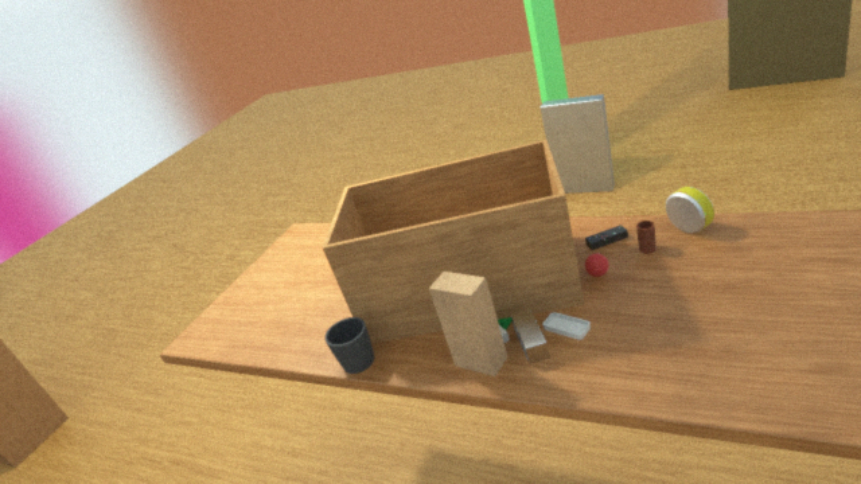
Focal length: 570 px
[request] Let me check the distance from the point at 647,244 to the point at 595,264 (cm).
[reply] ~11.5 cm
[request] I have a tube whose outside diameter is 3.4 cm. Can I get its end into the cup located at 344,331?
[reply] yes
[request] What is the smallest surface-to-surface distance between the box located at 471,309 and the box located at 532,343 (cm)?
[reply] ~2.9 cm
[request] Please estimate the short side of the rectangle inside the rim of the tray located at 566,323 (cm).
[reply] ~3.3 cm
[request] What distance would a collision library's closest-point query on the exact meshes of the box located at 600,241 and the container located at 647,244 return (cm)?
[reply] ~4.0 cm
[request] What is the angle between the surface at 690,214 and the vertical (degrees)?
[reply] ~0°
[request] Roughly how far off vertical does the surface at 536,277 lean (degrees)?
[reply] ~0°
